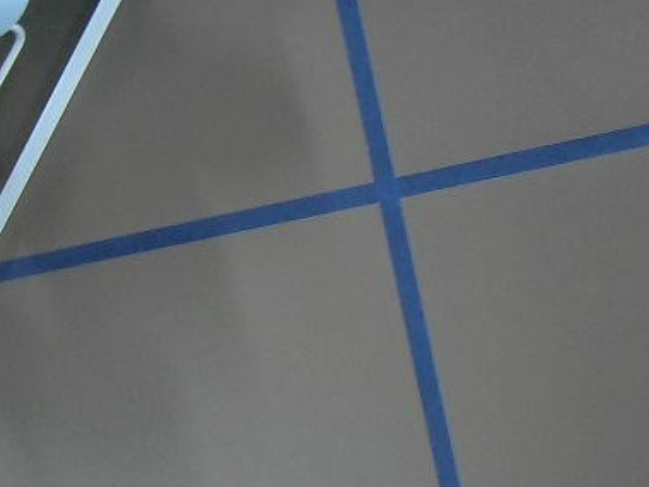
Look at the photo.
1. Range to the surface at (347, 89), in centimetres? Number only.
37.8
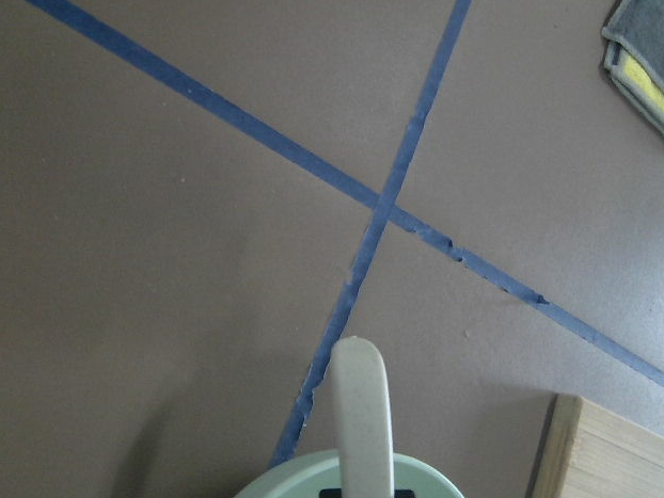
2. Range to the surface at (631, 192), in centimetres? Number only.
37.0
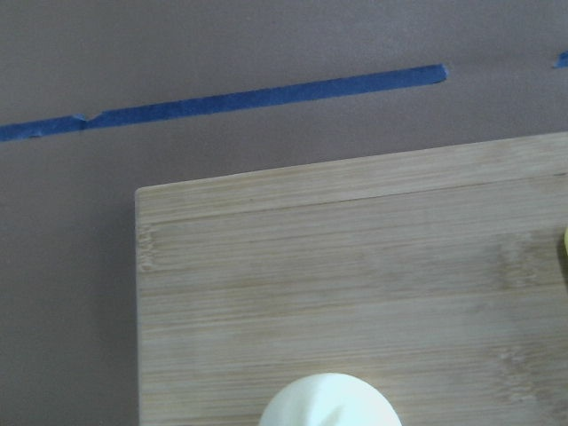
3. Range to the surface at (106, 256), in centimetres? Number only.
21.6
